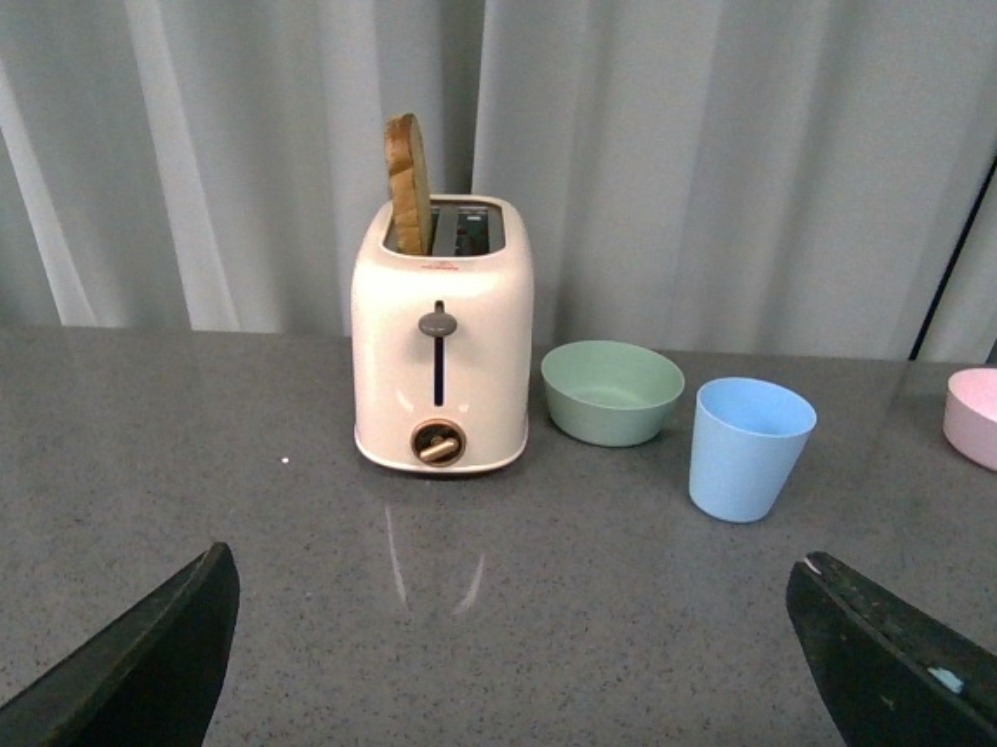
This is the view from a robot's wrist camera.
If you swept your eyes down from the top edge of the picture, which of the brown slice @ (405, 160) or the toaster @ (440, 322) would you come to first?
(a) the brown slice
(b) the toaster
(a) the brown slice
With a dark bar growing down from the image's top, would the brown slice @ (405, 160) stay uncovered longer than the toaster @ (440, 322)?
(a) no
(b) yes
(a) no
